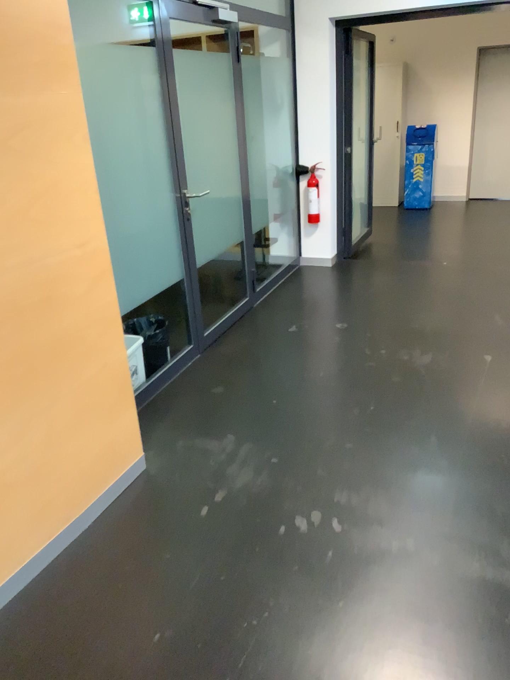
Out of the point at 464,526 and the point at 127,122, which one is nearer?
the point at 464,526

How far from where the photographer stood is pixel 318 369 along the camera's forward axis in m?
3.33

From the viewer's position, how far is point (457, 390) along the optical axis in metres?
2.99

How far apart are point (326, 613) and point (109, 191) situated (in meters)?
2.03

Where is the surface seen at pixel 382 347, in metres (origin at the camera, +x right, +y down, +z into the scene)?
(0.81, 0.10, 3.56)

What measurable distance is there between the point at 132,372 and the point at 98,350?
3.24ft

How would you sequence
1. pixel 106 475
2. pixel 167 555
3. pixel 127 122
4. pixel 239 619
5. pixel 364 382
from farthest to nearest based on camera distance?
pixel 364 382, pixel 127 122, pixel 106 475, pixel 167 555, pixel 239 619

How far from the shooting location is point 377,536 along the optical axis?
2047mm

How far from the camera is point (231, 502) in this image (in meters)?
2.28

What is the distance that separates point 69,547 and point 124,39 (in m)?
2.26

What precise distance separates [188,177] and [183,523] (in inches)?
79.7

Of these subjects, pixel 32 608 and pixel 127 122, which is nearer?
pixel 32 608

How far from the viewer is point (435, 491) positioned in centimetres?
225

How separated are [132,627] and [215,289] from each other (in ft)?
8.76

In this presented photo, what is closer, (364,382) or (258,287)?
(364,382)

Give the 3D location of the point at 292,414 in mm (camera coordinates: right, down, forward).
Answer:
(195, 416, 2887)

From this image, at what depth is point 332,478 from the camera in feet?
7.82

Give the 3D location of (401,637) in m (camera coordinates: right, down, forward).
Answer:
(0.43, 0.88, 1.64)

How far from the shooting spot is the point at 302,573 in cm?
189

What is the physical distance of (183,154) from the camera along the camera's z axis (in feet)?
10.7

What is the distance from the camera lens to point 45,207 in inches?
72.2

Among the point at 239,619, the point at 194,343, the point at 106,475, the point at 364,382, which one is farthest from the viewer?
the point at 194,343

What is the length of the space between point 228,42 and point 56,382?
2806 millimetres
